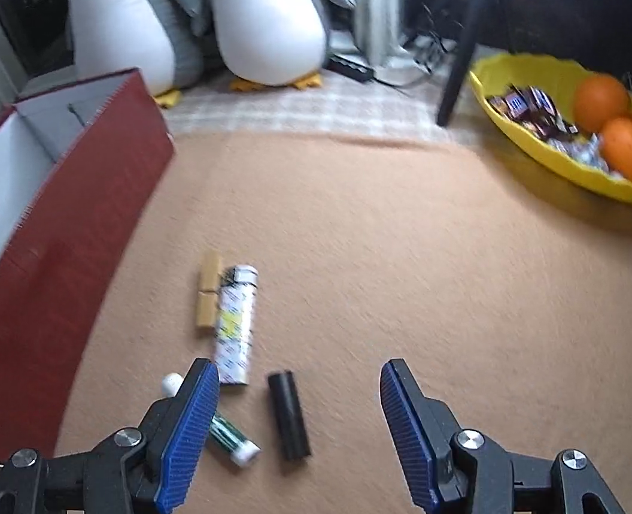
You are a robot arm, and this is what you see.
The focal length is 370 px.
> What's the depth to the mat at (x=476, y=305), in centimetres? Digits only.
23.1
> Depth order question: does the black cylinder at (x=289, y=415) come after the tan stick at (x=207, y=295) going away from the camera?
No.
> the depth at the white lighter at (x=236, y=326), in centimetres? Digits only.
22.4
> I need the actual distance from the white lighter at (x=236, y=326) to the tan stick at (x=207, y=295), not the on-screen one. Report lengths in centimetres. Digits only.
3.1
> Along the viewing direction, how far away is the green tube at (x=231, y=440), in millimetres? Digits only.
182
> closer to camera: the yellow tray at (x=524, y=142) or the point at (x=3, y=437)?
point at (x=3, y=437)
